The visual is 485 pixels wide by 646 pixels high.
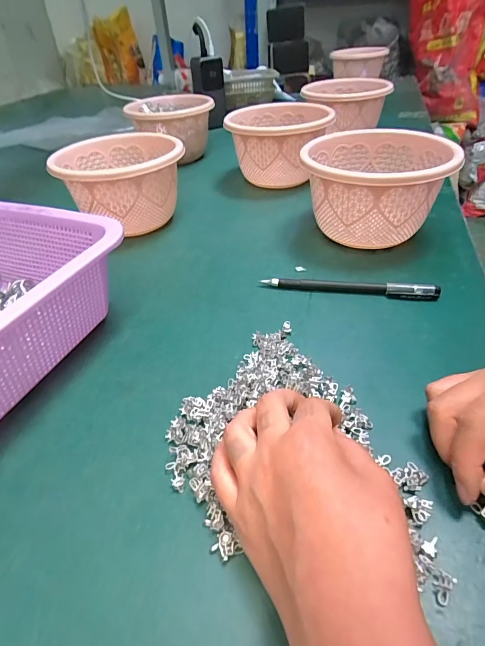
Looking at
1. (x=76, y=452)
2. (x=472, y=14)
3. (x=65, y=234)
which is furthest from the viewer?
(x=472, y=14)

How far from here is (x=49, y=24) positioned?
5.864 ft

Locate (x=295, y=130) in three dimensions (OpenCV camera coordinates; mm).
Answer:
(64, -234, 448)

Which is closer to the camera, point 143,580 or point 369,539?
point 369,539

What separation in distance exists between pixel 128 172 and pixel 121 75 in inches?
82.73

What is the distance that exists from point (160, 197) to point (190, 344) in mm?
201

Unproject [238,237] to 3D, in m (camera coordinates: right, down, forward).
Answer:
(-0.004, -0.098, 0.424)

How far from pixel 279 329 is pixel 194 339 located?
69mm

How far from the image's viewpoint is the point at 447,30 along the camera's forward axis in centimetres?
188.2

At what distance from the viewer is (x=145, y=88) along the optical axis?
1.385m

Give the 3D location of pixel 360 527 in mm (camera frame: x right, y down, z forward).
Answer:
(43, 74, 135)

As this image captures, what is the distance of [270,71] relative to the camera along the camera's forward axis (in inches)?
34.04

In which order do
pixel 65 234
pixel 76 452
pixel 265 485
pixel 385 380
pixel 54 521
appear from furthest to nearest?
1. pixel 65 234
2. pixel 385 380
3. pixel 76 452
4. pixel 54 521
5. pixel 265 485

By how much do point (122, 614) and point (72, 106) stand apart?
1.560m

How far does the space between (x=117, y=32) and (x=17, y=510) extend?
2.236 m

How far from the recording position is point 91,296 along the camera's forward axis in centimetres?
28.8

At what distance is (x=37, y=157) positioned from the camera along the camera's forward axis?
2.355 ft

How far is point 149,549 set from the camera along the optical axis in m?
0.186

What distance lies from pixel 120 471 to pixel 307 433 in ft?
0.396

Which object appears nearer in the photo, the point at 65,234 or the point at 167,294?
the point at 65,234

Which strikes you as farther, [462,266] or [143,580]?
[462,266]

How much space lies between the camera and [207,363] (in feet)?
0.920

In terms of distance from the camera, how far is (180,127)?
0.587 metres
